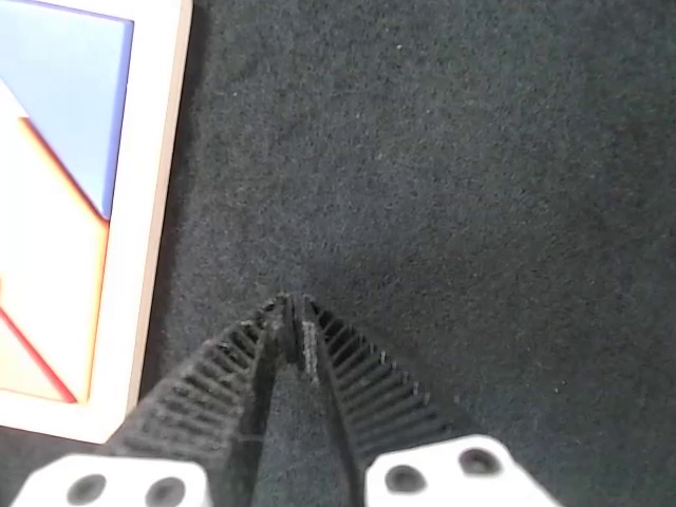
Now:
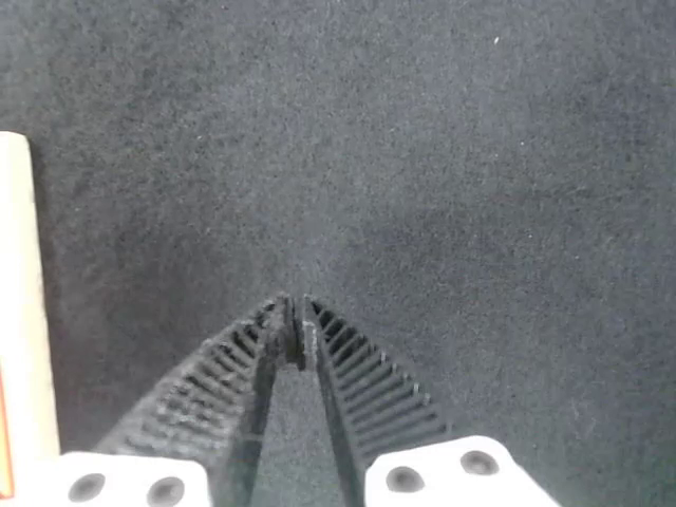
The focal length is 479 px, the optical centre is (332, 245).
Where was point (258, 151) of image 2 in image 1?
[461, 81]
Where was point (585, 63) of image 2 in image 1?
out of view
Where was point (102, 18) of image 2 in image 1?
out of view
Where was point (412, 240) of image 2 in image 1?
[598, 225]
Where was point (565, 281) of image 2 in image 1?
out of view
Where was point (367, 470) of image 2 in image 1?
on the gripper
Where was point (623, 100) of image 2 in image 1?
out of view
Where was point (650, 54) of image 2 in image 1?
out of view
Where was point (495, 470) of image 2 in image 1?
on the gripper
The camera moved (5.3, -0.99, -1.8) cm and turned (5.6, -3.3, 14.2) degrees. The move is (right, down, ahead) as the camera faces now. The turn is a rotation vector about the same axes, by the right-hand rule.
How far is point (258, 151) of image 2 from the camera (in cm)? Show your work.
Same point in image 1: (461, 81)
Lens distortion: small
With the camera's turn undone = (461, 81) rotated by (-5.6, 3.3, -14.2) degrees = (448, 100)
Parallax in x = 448 - 258 = 190 px
Pixels from centre = 448 - 332 = 116 px
Depth = (focal length * move right - pixels from centre * move ahead) / parallax = (479 * 5.3 - 116 * (-1.8)) / 190 = (2538.7 - (-208.8)) / 190 = 2747.5 / 190 = 14.5 cm
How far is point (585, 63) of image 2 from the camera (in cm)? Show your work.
Same point in image 1: out of view, so can't triangulate
Depth ≈ 14.0 cm
